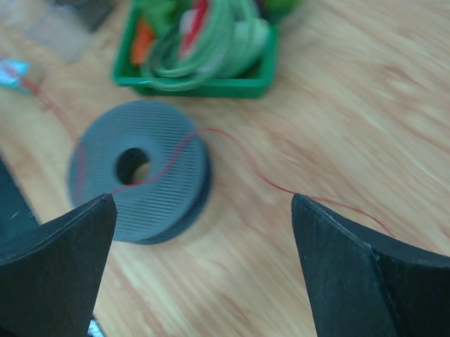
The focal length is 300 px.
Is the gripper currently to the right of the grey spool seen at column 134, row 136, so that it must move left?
yes

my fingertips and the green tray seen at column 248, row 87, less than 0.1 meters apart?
no

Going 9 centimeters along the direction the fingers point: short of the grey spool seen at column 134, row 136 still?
yes

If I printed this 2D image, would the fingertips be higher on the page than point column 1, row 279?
yes

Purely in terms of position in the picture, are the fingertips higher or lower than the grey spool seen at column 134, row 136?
lower

